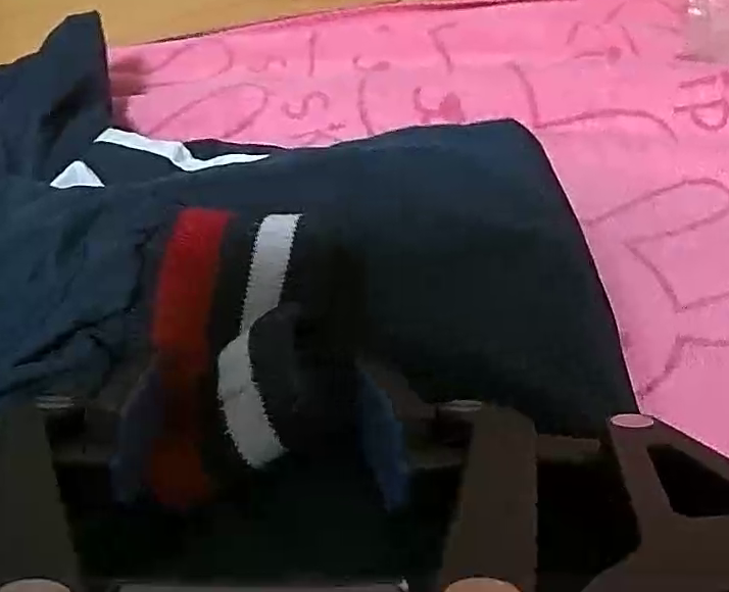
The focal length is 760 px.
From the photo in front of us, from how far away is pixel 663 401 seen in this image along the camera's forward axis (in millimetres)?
166

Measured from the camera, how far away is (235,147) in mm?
243

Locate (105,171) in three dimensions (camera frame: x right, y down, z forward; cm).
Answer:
(-8.0, -3.8, 22.5)

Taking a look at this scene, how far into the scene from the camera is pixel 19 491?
7.0 centimetres

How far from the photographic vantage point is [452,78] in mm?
277

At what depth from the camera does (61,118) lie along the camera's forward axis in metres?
0.245

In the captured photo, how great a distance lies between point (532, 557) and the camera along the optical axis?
7.0 centimetres

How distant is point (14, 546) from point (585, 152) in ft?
0.705

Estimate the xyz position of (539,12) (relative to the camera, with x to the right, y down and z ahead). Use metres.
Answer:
(0.079, -0.120, 0.313)

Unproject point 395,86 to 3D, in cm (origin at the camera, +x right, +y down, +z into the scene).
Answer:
(1.2, -7.7, 27.6)

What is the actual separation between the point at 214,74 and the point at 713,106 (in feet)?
0.653

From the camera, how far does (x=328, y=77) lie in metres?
0.292

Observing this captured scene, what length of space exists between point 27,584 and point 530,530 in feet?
0.156

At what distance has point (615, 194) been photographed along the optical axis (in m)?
0.223

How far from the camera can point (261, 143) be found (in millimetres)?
263
